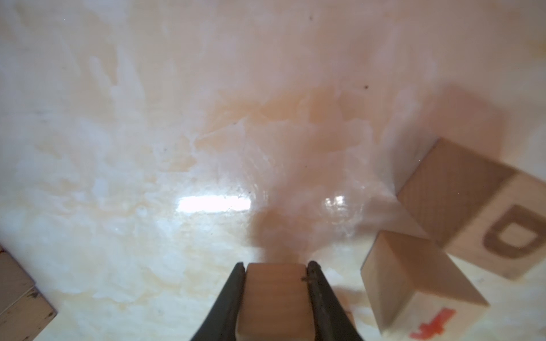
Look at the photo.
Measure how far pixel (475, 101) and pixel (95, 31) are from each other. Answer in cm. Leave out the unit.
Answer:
14.4
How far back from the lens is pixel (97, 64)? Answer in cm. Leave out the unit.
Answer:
7.5
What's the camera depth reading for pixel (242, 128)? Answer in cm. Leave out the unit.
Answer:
8.1
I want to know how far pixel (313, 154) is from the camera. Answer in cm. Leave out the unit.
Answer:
8.3
